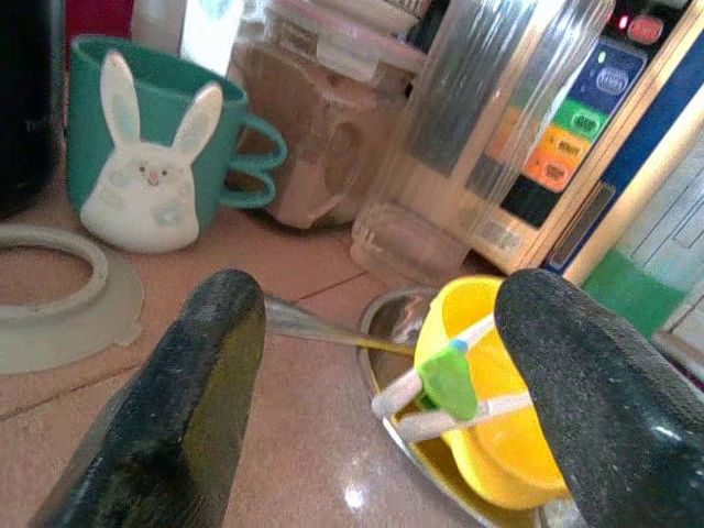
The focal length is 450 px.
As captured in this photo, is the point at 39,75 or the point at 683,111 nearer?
the point at 39,75

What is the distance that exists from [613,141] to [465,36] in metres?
0.132

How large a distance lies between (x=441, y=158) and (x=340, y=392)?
0.161m

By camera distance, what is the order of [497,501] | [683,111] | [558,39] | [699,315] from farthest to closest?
[699,315] > [683,111] > [558,39] > [497,501]

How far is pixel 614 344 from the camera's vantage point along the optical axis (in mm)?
70

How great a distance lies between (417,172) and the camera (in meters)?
0.295

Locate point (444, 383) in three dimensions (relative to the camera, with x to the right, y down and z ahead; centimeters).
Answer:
(3.2, 4.2, 15.8)

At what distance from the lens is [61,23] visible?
21.5 cm

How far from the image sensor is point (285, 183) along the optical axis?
0.297 metres

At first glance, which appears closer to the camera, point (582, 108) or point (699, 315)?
point (582, 108)

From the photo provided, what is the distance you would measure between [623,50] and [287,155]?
23.2cm

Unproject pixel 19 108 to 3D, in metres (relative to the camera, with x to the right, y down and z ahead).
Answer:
(-0.155, -0.072, 0.203)

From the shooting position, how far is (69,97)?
203 millimetres

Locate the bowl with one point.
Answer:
[495,439]

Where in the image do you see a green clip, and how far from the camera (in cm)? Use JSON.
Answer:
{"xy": [441, 385], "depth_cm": 15.9}

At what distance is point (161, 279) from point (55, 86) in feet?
0.354

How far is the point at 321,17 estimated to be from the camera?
263 mm

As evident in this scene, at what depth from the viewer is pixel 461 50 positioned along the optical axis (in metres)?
0.259

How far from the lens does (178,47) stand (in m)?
0.362
